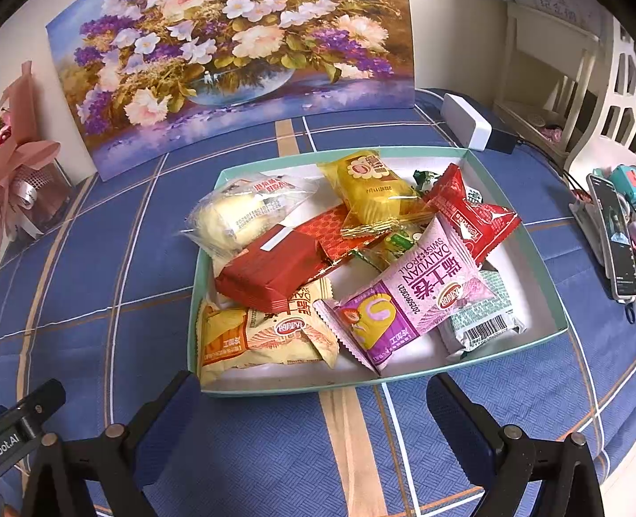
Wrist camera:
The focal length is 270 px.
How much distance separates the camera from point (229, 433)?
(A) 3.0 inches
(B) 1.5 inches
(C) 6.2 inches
C
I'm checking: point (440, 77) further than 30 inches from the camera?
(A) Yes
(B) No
B
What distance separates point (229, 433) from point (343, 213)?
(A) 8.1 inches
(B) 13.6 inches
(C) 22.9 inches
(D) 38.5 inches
A
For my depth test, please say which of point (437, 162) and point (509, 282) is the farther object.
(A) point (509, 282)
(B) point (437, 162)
B
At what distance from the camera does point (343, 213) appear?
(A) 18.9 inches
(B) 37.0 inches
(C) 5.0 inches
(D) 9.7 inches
D
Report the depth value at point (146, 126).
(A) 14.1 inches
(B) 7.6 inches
A
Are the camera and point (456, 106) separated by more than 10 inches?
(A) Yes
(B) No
A
